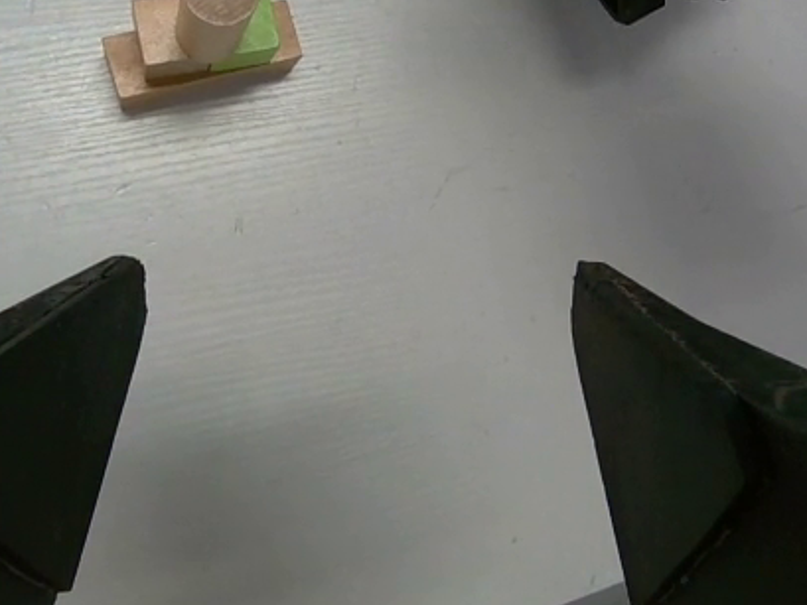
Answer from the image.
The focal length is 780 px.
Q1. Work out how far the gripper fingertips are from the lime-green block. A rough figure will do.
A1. About 162mm.

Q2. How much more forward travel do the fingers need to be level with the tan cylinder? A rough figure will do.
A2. About 112mm.

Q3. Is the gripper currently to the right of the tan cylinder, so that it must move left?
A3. Yes.

